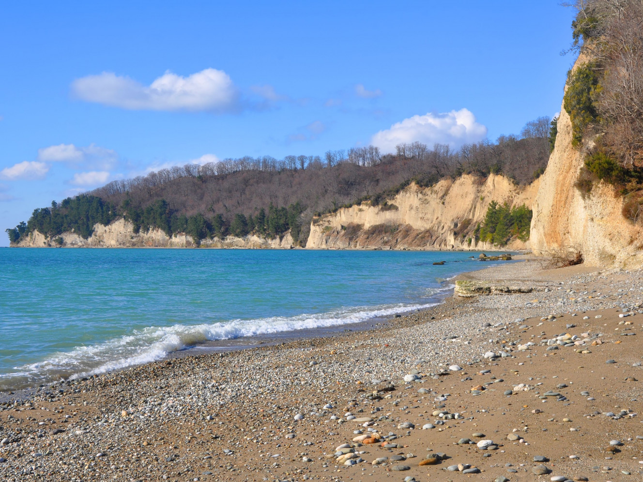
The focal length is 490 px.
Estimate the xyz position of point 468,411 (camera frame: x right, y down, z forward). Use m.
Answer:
(1.70, 1.97, 5.68)

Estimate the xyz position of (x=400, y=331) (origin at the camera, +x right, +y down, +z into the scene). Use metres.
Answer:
(2.13, 2.45, 13.28)

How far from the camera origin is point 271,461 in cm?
495

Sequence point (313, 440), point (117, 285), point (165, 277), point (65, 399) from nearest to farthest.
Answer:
point (313, 440), point (65, 399), point (117, 285), point (165, 277)

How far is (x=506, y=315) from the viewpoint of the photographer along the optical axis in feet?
44.6

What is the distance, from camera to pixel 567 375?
6.54 m

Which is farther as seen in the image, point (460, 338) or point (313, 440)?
point (460, 338)

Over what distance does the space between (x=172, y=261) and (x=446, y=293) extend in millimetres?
51906

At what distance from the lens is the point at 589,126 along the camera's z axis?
2640 centimetres

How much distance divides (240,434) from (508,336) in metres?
6.38

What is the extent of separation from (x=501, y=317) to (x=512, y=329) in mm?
2421

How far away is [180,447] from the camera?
5.68 m

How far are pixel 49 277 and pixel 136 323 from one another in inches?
1053

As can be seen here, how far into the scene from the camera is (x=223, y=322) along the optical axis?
54.2 feet

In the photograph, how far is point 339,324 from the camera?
15.9 meters

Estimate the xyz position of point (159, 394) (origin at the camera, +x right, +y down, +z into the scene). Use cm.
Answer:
(-273, 257, 819)

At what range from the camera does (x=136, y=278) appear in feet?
122

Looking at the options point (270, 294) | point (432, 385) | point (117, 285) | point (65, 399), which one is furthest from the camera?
point (117, 285)

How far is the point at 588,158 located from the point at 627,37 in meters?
6.60

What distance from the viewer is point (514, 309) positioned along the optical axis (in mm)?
14519

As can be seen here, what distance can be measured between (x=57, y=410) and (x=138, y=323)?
892 centimetres

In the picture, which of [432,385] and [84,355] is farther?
[84,355]

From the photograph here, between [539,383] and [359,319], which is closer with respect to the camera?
[539,383]
